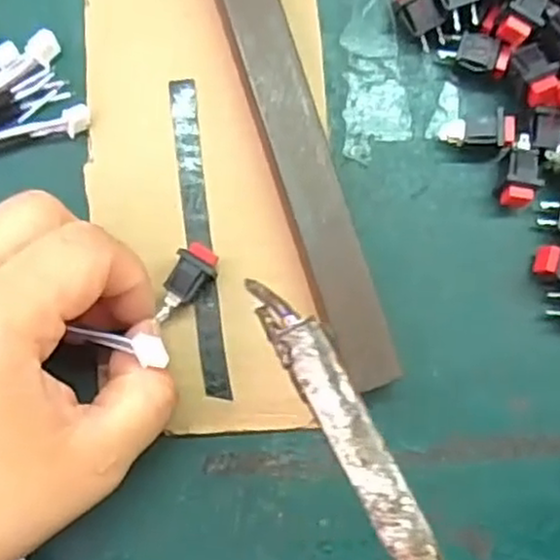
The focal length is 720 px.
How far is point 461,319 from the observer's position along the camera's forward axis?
263 millimetres

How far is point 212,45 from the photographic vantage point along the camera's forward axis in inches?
10.32

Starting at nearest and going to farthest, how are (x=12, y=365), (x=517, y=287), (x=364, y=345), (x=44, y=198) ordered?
(x=12, y=365), (x=44, y=198), (x=364, y=345), (x=517, y=287)

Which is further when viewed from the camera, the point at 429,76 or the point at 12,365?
the point at 429,76

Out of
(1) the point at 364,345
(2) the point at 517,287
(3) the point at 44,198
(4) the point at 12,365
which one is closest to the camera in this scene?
(4) the point at 12,365

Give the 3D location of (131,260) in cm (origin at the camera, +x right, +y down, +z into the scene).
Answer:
(-4.4, -0.5, 21.8)

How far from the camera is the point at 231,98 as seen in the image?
0.261 m

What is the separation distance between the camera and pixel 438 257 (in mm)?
266

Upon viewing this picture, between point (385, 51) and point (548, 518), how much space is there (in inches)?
7.17

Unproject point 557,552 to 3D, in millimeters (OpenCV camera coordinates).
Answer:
(101, 100, 255)

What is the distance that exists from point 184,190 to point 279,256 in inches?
1.58

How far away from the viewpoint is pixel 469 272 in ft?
0.872

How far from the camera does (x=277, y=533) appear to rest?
0.811 feet

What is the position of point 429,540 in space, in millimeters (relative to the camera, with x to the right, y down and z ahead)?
(39, 67, 181)

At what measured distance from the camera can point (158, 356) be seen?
21.5 centimetres

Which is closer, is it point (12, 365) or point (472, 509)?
point (12, 365)

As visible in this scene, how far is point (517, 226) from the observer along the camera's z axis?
0.270 meters

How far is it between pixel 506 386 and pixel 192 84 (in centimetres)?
15.7

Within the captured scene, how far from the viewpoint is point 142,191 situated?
254 mm

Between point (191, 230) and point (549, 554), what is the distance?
0.571 feet

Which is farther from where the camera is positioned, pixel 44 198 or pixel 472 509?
pixel 472 509

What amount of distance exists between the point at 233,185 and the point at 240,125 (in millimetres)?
22

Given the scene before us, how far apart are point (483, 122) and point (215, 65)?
0.097 metres
